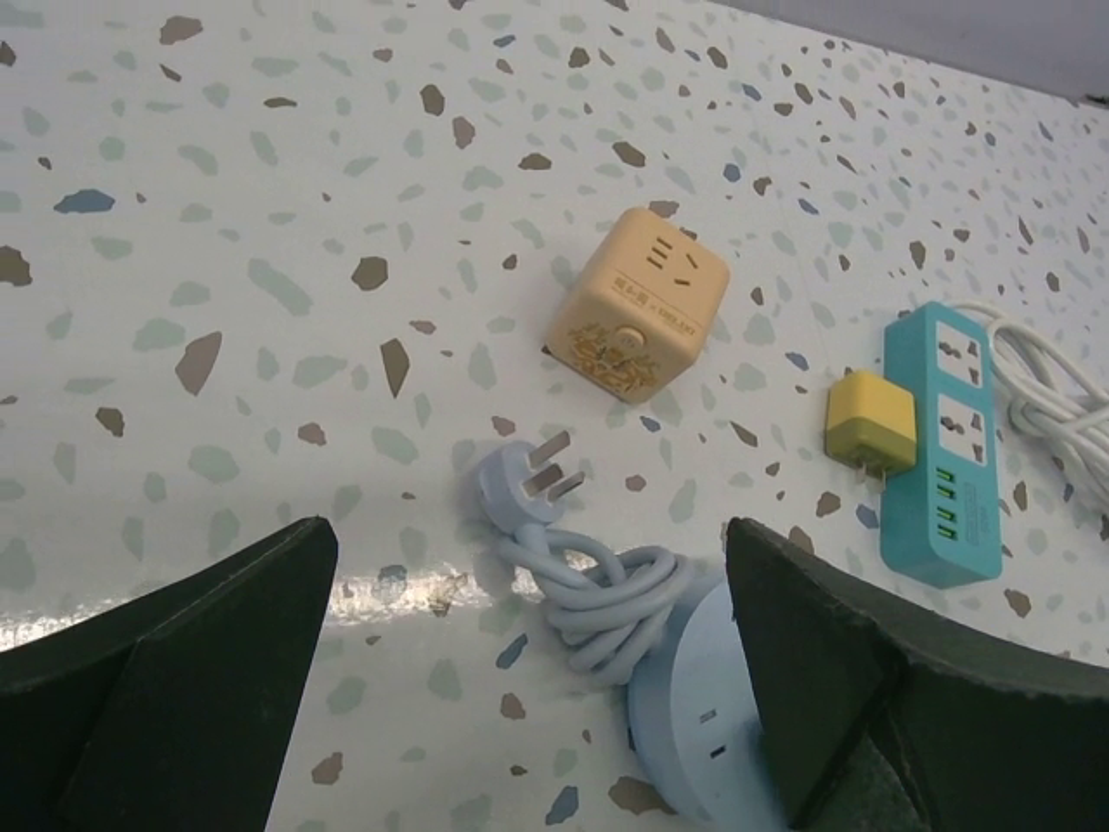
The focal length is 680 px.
Prompt: Straight-line distance, the plug seen at (522, 486) to the tan-orange cube socket seen at (633, 325)? Reply in plain English.
Response: Straight-line distance, the plug seen at (522, 486) to the tan-orange cube socket seen at (633, 325): 3.1 inches.

Prompt: How wide do my fingers need to spread to hold the tan-orange cube socket? Use a full sentence.
Response: From the image, the width of the tan-orange cube socket is estimated at 2.3 inches.

Prompt: How far does the camera sit from the tan-orange cube socket? Use a full sentence.
Response: The photo places the tan-orange cube socket at a depth of 10.7 inches.

